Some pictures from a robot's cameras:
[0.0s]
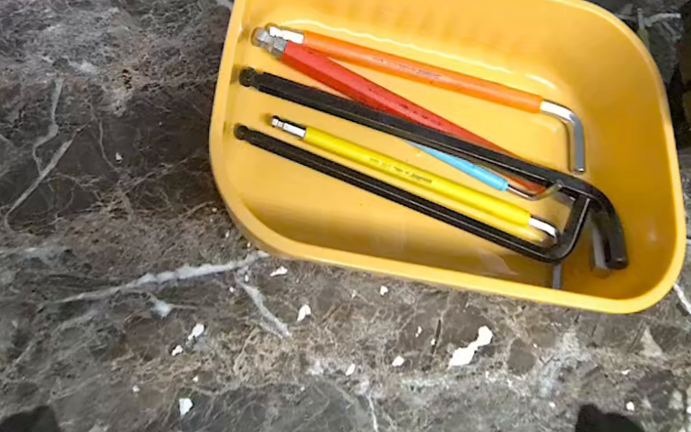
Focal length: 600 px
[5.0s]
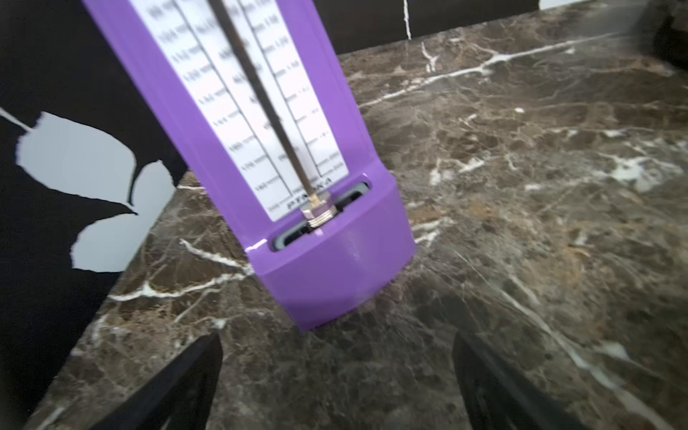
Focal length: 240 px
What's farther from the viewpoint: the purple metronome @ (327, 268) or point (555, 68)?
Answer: Point (555, 68)
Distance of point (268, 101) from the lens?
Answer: 8.3 cm
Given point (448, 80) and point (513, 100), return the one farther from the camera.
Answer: Point (448, 80)
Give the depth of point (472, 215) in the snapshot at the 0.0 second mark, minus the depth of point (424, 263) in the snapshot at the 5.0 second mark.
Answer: 19.6 cm
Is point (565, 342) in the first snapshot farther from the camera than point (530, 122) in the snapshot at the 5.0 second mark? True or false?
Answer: True
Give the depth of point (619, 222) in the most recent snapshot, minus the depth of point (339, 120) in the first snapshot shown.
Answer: -20.6 cm
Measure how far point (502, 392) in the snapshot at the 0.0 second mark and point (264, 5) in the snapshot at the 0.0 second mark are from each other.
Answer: 23.1 cm
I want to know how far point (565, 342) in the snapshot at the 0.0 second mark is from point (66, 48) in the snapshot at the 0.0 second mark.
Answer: 31.4 cm
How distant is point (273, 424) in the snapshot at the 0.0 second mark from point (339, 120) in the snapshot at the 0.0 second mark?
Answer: 15.1 cm
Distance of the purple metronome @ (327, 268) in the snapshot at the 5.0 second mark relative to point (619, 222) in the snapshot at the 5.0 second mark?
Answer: 17.0 cm
